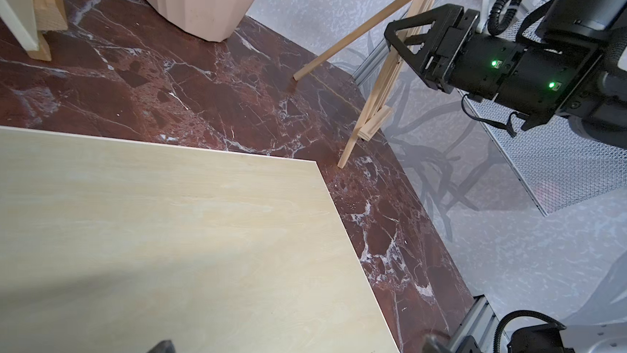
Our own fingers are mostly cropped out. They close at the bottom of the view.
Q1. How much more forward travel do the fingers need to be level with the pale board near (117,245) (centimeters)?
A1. 10 centimeters

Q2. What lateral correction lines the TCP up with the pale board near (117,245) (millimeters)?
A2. left by 140 millimeters

